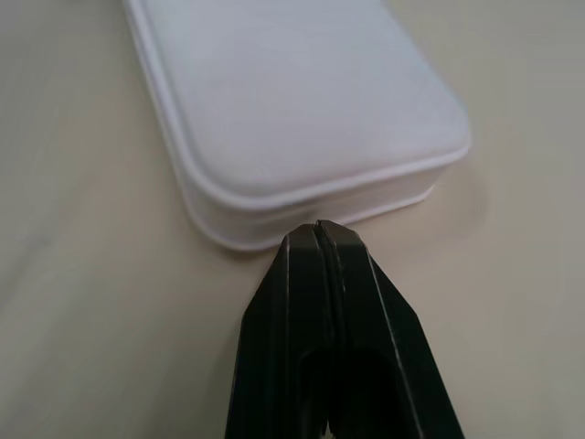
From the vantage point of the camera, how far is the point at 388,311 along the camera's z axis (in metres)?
0.061

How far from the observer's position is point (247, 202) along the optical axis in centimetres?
7.8

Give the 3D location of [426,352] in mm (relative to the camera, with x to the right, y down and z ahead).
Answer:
(22, 21, 57)

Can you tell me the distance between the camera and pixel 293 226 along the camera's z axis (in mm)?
91

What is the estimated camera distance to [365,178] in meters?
0.085

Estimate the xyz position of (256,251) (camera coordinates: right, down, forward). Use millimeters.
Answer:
(-8, 9, 97)

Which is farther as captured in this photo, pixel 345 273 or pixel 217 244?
pixel 217 244

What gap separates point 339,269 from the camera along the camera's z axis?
66mm

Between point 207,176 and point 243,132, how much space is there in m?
0.014

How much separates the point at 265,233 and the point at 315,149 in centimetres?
2.4

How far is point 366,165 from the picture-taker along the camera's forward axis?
0.282 feet

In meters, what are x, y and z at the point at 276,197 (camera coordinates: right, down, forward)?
(-0.002, -0.005, 0.079)

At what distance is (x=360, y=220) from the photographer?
0.370ft

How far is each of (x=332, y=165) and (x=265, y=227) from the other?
2.1 cm

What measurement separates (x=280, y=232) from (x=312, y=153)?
2.2 centimetres

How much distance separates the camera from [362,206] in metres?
0.098

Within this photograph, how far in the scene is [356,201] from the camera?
94 millimetres

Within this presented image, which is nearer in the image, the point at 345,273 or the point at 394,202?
the point at 345,273

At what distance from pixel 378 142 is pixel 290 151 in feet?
0.076

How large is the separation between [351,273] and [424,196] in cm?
6.4

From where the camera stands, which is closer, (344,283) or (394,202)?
(344,283)
